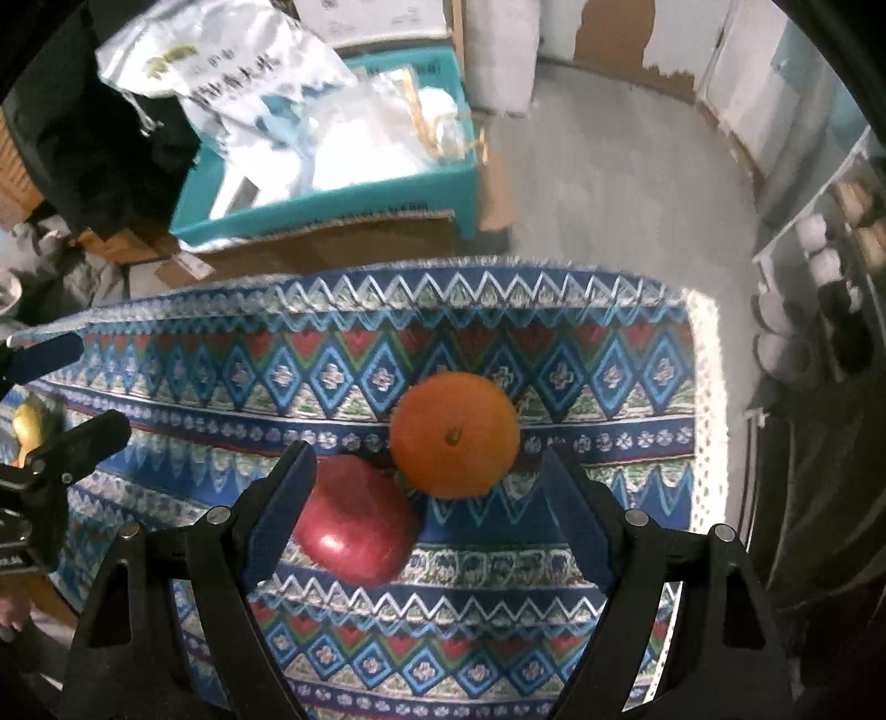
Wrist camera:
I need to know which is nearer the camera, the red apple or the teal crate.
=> The red apple
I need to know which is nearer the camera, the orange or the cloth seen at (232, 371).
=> The orange
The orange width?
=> 0.063 m
